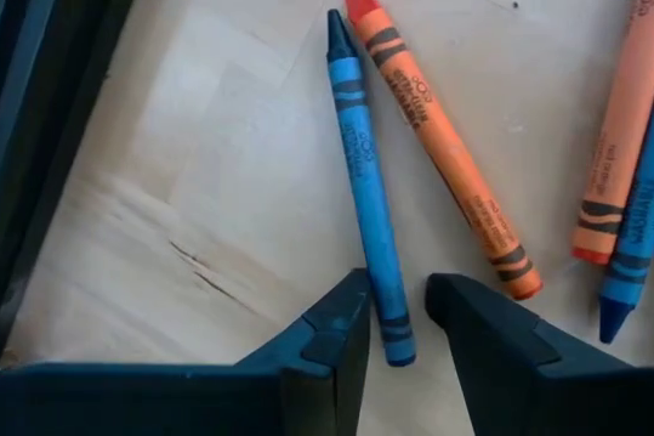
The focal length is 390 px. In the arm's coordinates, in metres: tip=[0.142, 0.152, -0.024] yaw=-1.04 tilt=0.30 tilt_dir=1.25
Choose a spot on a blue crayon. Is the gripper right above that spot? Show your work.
Blue crayon: at (646, 192)
Going straight down, the gripper lands at: (413, 289)
Offset right in the image: about 0.053 m
Offset up in the image: about 0.028 m
Image right, in the arm's axes = (cos(yaw), sin(yaw)) = (cos(-1.04), sin(-1.04)) = (0.506, -0.862)
Image up, in the arm's axes = (-sin(yaw), cos(yaw)) = (0.862, 0.506)
Move = offset right * image right + offset up * image up = 0.053 * (0.506, -0.862) + 0.028 * (0.862, 0.506) = (0.051, -0.032) m
New position = tip + move = (0.142, 0.152) + (0.051, -0.032) = (0.193, 0.120) m
Distance to move = sqrt(0.051^2 + (-0.032)^2) = 0.060 m
Lined up (within 0.02 m)? 0.060 >= 0.02, so no
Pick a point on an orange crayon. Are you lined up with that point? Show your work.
Orange crayon: at (394, 61)
Going straight down, the gripper lands at: (413, 289)
Offset right in the image: about -0.003 m
Offset up in the image: about 0.058 m
Image right, in the arm's axes = (cos(yaw), sin(yaw)) = (cos(-1.04), sin(-1.04)) = (0.506, -0.862)
Image up, in the arm's axes = (-sin(yaw), cos(yaw)) = (0.862, 0.506)
Move = offset right * image right + offset up * image up = -0.003 * (0.506, -0.862) + 0.058 * (0.862, 0.506) = (0.048, 0.032) m
New position = tip + move = (0.142, 0.152) + (0.048, 0.032) = (0.190, 0.184) m
Distance to move = sqrt(0.048^2 + 0.032^2) = 0.058 m
Lined up (within 0.02 m)? 0.058 >= 0.02, so no
